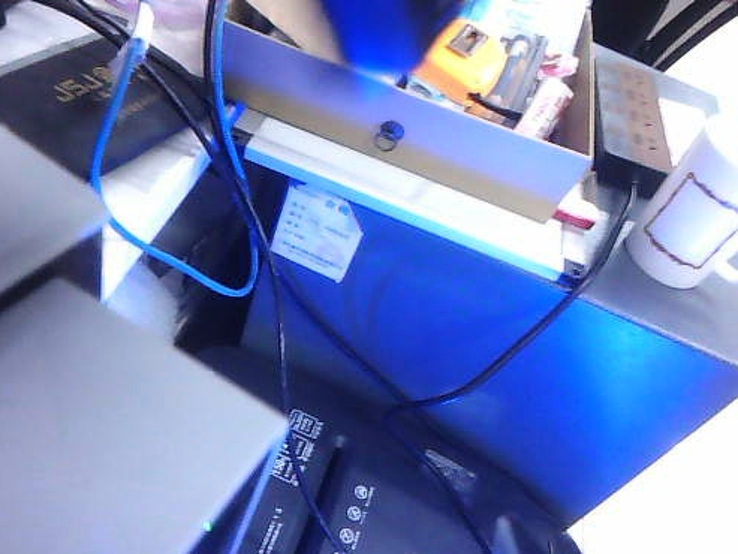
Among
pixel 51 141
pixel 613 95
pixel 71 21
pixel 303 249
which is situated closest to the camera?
pixel 51 141

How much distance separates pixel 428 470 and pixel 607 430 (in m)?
0.164

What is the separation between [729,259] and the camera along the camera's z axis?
0.543 m

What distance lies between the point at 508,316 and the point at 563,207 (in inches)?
3.92

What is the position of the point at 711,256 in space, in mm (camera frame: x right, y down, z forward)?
(264, -16, 537)

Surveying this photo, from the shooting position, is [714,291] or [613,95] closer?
[714,291]

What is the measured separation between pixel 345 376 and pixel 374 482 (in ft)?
0.335

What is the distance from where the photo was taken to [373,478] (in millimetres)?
626

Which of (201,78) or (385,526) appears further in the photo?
(385,526)

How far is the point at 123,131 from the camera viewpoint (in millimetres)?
432

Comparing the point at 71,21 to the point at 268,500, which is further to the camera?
the point at 268,500

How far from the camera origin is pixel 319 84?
0.503 meters

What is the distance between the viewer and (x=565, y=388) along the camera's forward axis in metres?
0.596

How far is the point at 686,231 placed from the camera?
20.92 inches

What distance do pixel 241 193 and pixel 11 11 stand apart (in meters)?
0.201

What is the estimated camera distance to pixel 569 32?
0.657 meters

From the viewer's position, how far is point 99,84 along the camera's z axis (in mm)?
439

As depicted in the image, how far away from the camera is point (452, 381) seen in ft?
2.060

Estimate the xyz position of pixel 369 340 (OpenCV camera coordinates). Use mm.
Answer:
(0, 58, 623)

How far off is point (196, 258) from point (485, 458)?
13.59 inches

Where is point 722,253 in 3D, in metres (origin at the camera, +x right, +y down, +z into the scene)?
(0.271, -0.018, 0.535)

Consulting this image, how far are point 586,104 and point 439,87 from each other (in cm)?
12.5

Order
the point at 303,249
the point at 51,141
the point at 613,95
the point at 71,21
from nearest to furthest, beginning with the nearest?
the point at 51,141 < the point at 71,21 < the point at 303,249 < the point at 613,95
